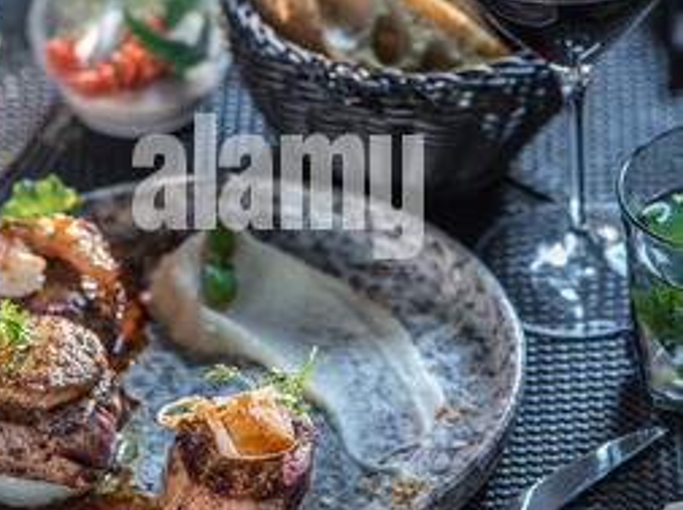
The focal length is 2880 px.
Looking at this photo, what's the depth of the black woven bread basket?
1.3 m
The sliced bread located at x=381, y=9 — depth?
1.3 m
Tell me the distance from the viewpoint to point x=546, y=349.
1.3 m
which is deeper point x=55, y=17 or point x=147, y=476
point x=55, y=17
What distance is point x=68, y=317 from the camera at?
1.2 m
